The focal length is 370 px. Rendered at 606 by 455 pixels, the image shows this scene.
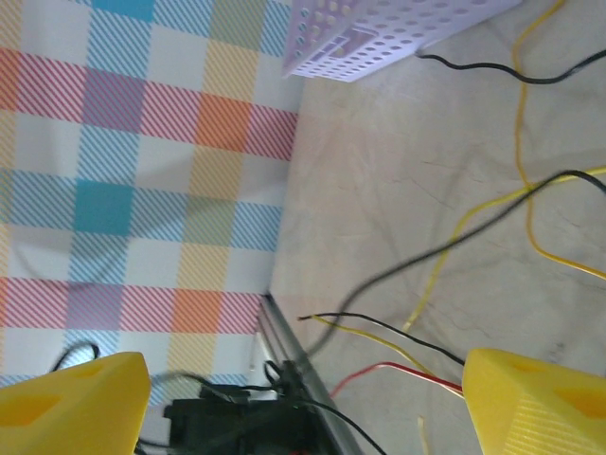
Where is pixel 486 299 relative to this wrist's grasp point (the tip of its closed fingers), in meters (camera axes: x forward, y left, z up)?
(0.119, -0.106, -0.005)

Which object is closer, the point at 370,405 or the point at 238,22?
the point at 370,405

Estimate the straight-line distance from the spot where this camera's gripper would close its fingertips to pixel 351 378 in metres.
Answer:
0.281

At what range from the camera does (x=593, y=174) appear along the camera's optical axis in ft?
0.538

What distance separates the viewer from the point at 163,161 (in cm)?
63.1

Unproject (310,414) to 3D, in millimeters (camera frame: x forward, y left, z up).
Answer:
(418, -13, -209)

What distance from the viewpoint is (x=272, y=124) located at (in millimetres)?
673

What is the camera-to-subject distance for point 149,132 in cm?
61.6

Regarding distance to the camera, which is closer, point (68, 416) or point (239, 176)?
point (68, 416)

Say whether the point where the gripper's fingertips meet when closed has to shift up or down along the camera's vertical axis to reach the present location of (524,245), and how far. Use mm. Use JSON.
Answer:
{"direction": "up", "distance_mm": 26}

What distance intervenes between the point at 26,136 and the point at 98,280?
253mm

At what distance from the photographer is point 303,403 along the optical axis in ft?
1.401

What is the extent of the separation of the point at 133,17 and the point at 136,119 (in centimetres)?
15.5

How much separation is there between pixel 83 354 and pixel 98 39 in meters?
0.527

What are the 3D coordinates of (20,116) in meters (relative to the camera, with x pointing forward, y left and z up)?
(0.561, 0.424, 0.172)

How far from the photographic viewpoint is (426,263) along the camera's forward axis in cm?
26.6

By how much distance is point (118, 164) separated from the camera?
612mm

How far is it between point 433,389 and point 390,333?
0.196 feet

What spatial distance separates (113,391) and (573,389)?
93 mm

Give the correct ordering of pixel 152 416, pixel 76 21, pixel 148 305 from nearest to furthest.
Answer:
pixel 152 416, pixel 76 21, pixel 148 305

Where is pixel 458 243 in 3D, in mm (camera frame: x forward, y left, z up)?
(238, -103, -9)

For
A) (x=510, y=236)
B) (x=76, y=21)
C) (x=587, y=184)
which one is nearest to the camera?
(x=587, y=184)

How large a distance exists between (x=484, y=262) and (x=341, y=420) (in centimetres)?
23.0

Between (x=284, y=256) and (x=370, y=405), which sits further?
(x=284, y=256)

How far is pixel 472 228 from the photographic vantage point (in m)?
0.228

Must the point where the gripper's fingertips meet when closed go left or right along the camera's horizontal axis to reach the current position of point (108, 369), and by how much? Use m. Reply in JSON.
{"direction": "left", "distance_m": 0.043}

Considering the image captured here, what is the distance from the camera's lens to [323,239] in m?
0.457
